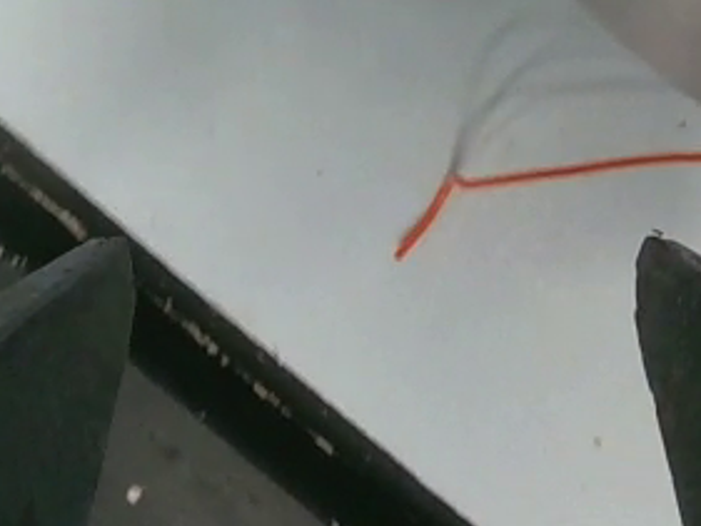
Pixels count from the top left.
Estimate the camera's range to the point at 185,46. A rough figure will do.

The camera is separated from the point at 185,46 by 20 cm.

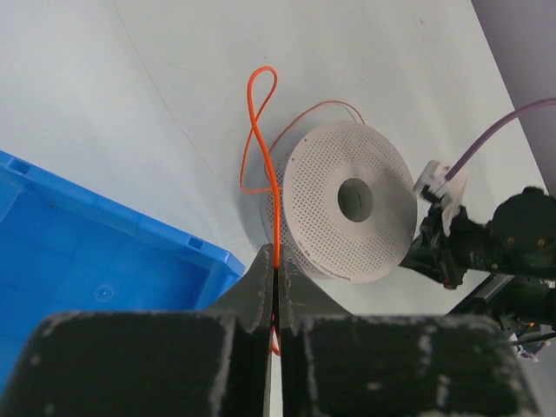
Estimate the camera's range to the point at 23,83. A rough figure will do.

The camera is separated from the point at 23,83 by 34 cm.

